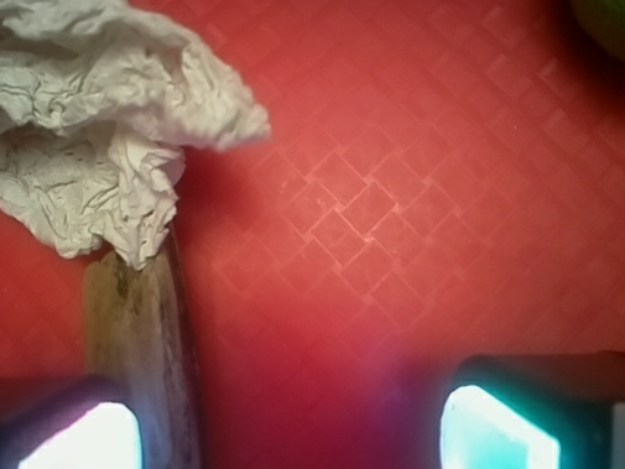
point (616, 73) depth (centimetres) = 8.6
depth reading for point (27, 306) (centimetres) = 7.5
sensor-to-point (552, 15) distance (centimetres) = 8.6
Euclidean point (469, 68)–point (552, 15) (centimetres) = 2.3
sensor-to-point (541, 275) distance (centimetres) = 8.1
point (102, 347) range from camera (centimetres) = 6.7
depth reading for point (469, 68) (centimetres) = 8.4
